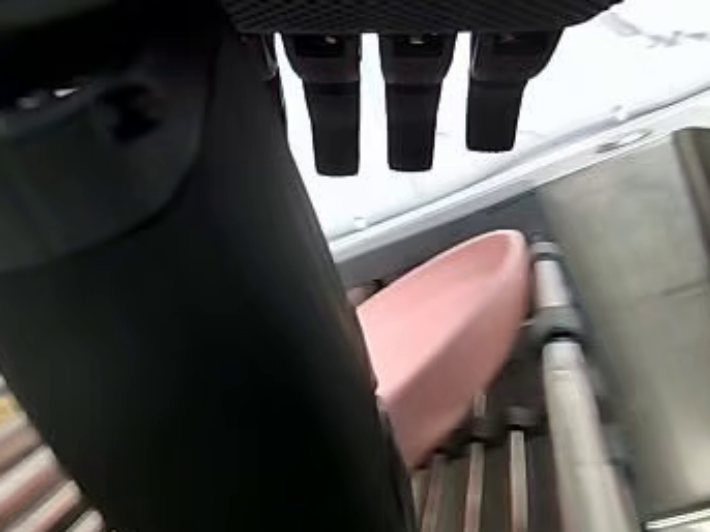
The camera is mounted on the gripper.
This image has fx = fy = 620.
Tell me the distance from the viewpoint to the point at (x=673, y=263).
289 mm.
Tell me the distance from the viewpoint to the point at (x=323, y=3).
67 mm.
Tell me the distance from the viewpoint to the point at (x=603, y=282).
300 mm.
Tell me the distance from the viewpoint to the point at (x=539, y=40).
104 mm.
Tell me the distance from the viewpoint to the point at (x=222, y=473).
67 mm.
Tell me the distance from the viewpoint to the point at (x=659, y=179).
282 mm.
